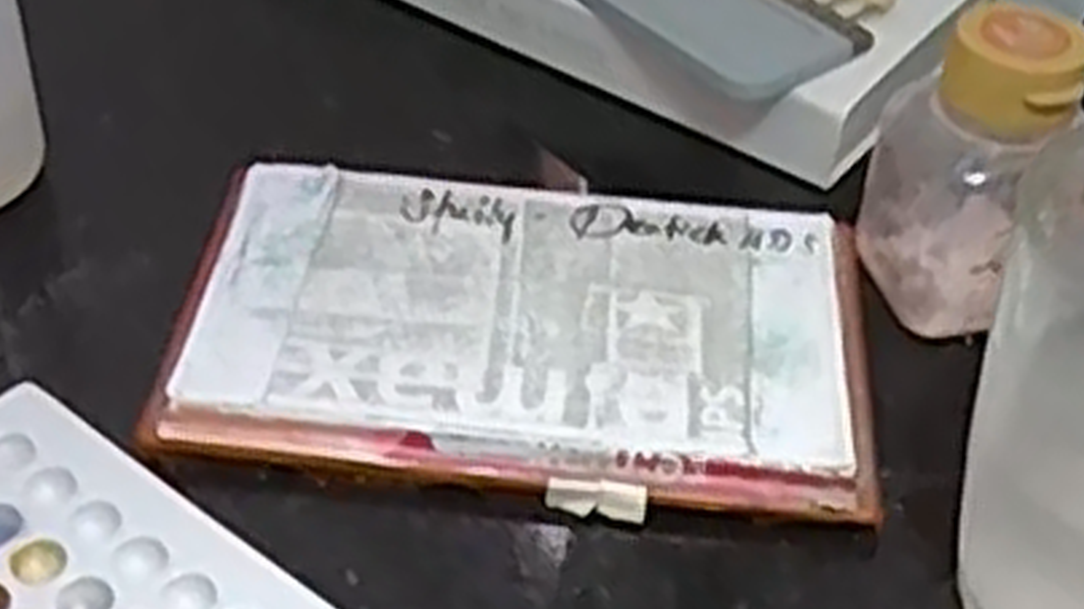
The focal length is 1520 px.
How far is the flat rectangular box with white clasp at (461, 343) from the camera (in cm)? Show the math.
Endpoints: (175, 324), (872, 390)
True span ≈ 15.7 cm
Span in the image = sqrt((872 - 175)^2 + (390 - 324)^2) = 700 px
Depth = focal length * true span / span in the image = 1520 * 15.7 / 700 = 34.1 cm
